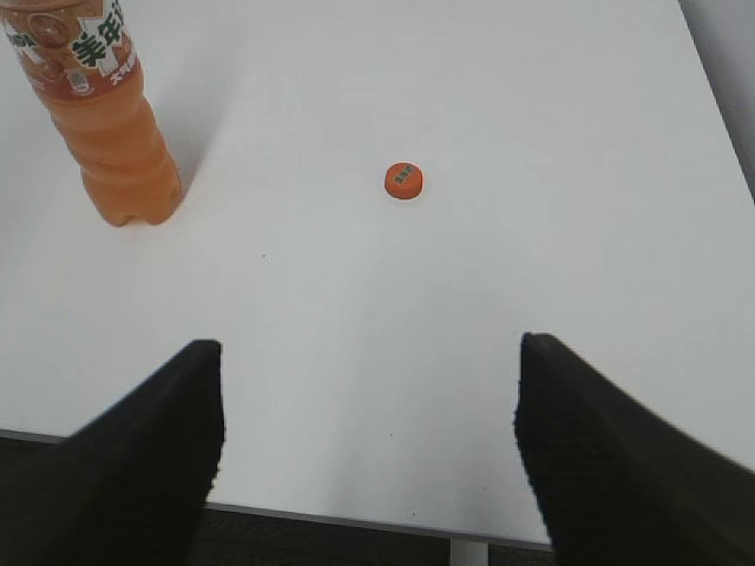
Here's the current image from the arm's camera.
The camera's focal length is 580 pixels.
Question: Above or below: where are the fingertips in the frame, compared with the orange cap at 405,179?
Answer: below

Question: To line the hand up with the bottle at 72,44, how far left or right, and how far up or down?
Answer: left by 15.4 cm; up by 5.0 cm

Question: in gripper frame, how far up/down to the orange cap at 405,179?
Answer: down by 5.2 cm

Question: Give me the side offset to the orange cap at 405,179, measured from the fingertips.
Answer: right by 2.9 cm

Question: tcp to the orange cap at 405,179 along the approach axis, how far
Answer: ~32.4 cm

